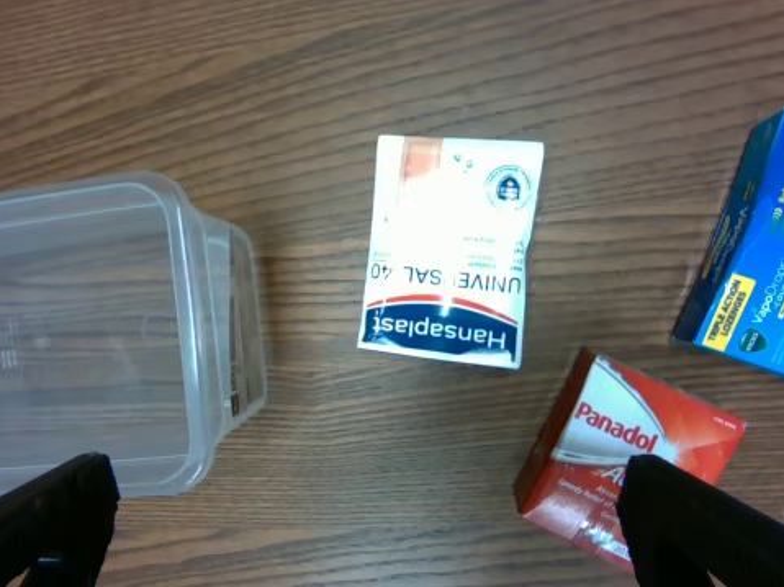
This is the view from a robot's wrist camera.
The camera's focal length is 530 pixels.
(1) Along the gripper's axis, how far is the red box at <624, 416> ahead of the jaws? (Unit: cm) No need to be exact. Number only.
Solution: 13
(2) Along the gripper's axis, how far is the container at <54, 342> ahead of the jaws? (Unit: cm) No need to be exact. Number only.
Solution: 22
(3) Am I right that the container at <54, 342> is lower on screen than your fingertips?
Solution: no
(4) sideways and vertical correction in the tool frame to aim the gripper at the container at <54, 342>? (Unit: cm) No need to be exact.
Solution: left: 20; down: 10
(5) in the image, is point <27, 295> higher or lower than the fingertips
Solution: higher
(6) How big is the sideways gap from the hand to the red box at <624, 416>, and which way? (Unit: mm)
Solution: right: 122
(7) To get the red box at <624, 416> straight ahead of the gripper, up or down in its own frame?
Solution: down
